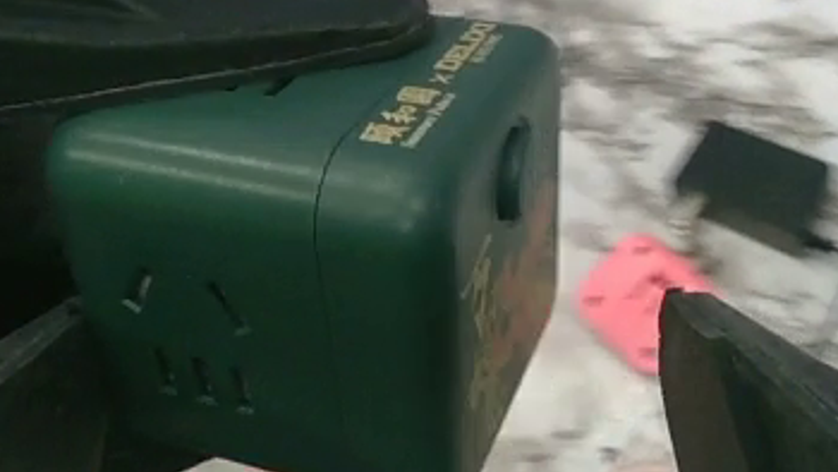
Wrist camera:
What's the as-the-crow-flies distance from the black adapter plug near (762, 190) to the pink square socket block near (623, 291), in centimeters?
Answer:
Estimated: 8.6 centimeters.
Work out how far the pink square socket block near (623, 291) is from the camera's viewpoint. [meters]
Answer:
About 0.488 meters from the camera.
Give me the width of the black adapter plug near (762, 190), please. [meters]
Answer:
0.049 meters or so.
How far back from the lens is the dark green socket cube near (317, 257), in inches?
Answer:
That's 4.4 inches.
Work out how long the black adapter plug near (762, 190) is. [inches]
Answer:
That's around 2.7 inches.
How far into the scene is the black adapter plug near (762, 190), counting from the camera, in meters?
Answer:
Depth: 0.471 meters.
